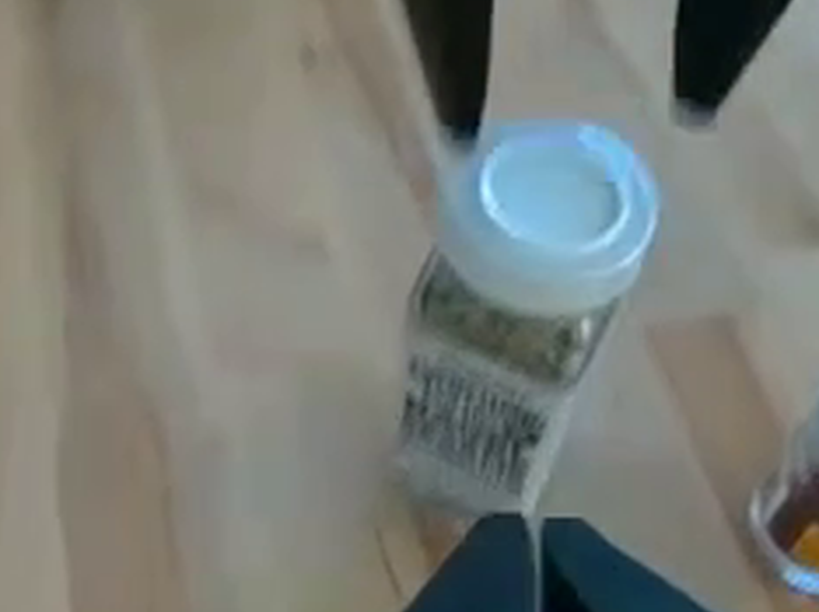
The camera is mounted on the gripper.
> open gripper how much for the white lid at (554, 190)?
About 45 millimeters
